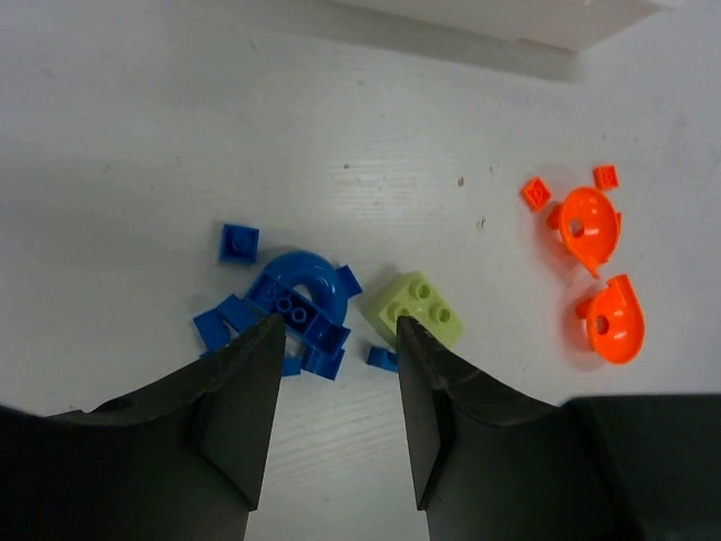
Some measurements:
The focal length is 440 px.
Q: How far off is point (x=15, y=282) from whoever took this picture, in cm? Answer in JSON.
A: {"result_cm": 17.1}
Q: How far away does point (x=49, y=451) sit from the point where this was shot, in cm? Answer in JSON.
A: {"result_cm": 4.2}
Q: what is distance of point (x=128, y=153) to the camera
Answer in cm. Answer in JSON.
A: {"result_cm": 19.0}
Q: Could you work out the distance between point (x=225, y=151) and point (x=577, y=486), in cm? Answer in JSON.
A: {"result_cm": 20.2}
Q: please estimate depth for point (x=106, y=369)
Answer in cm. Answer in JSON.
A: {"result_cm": 18.0}
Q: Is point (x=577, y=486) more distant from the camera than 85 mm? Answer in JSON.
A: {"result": false}
